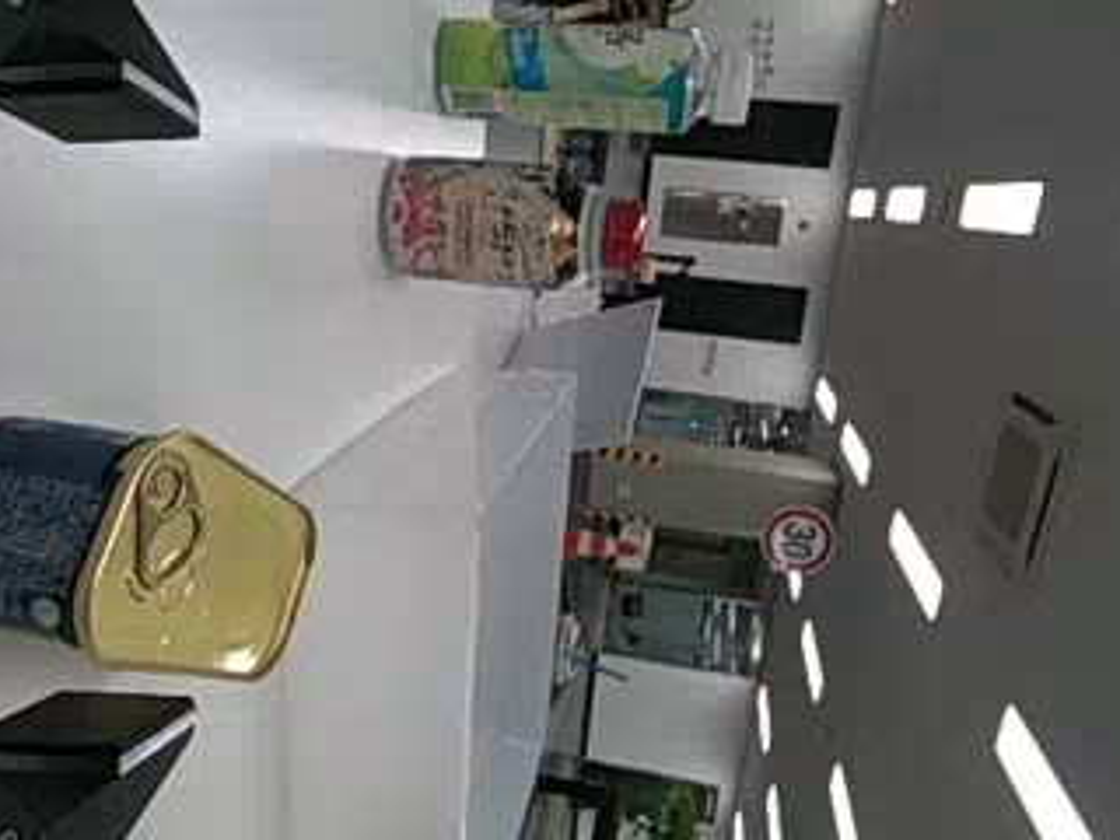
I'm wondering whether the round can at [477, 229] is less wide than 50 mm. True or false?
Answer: False
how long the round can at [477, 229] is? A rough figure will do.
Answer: 99 mm
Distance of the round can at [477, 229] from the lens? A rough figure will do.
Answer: 385 mm
